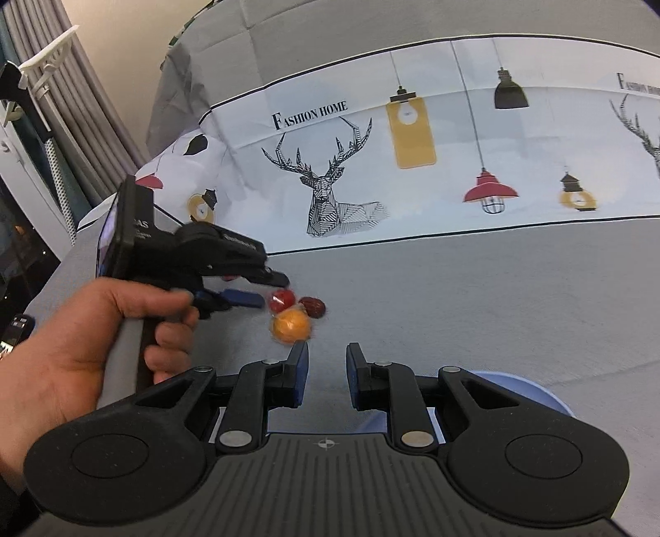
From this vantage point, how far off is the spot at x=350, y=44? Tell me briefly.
From the lens, the spot at x=350, y=44 is about 384 mm away.
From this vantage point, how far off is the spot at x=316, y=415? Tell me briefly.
From the lens, the spot at x=316, y=415 is about 267 mm away.
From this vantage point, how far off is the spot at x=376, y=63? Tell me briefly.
From the lens, the spot at x=376, y=63 is about 391 mm away.
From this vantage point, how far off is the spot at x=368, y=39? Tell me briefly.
From the lens, the spot at x=368, y=39 is about 371 mm away.
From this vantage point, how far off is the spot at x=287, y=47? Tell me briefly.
From the lens, the spot at x=287, y=47 is about 404 mm away.
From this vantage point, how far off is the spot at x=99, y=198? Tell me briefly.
From the lens, the spot at x=99, y=198 is about 663 mm away.
